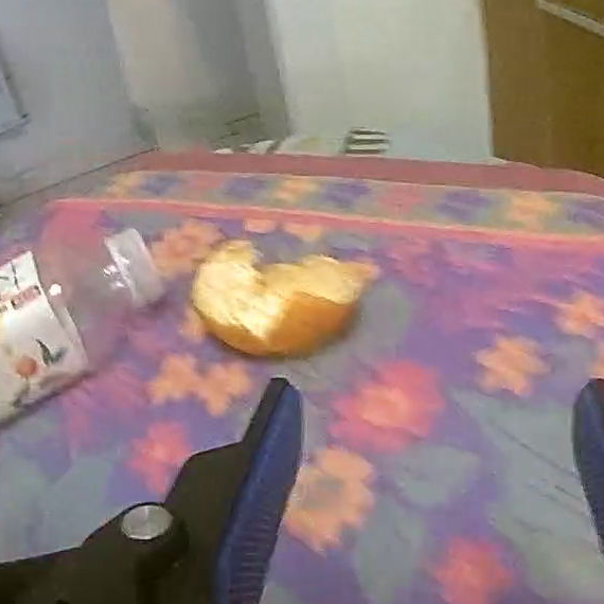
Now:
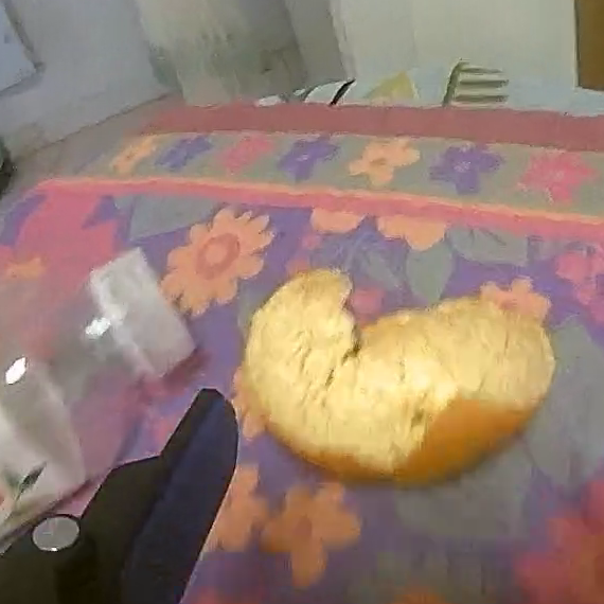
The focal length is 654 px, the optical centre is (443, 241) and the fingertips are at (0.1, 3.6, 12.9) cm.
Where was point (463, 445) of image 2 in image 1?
[303, 326]
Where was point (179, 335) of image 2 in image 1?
[158, 276]
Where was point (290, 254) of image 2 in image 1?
[229, 246]
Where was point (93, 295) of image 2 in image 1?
[109, 250]
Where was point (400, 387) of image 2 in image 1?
[275, 299]
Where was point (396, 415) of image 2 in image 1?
[271, 311]
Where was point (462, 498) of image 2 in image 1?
[310, 369]
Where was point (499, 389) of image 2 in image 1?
[324, 294]
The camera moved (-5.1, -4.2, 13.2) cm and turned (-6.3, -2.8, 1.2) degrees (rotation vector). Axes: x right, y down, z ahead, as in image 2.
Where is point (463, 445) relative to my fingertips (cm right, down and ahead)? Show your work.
Match in image 1: (303, 326)
Lens distortion: small
Without the rotation = (303, 326) rotated by (6.3, 2.8, -1.2) degrees = (338, 256)
Shift in y = 256 - 445 = -189 px
Pixels from centre = 256 - 241 = 15 px
Depth = (focal length * move down - pixels from centre * move ahead) / shift = (654 * (-4.2) - 15 * 13.2) / (-189) = (-2746.8 - 198) / (-189) = -2944.8 / (-189) = 15.6 cm
Right of the camera = (x - centre x) * depth / focal length = (463 - 443) * 15.6 / 654 = 0.5 cm
Down from the camera = (y - centre y) * depth / focal length = (445 - 241) * 15.6 / 654 = 4.9 cm
From the fingertips = (right, down, depth) - fingertips = (0.5, 4.9, 15.6) - (0.1, 3.6, 12.9) = (0.4, 1.3, 2.7) cm
Would the fingertips close on that exact spot? no
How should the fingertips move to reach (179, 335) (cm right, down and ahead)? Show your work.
Match in image 1: (158, 276)
Lens distortion: large, but it mostly cancels out here
Without the rotation = (158, 276) rotated by (6.3, 2.8, -1.2) degrees = (195, 210)
Shift in y = 210 - 335 = -125 px
Pixels from centre = 210 - 241 = -31 px
Depth = (focal length * move down - pixels from centre * move ahead) / shift = (654 * (-4.2) - (-31) * 13.2) / (-125) = (-2746.8 - (-409.2)) / (-125) = -2337.6 / (-125) = 18.7 cm
Right of the camera ~ -8.1 cm
Down from the camera ~ 2.9 cm
From the fingertips = (right, down, depth) - fingertips = (-8.1, 2.9, 18.7) - (0.1, 3.6, 12.9) = (-8.2, -0.7, 5.8) cm
Would the fingertips close on that exact spot? no
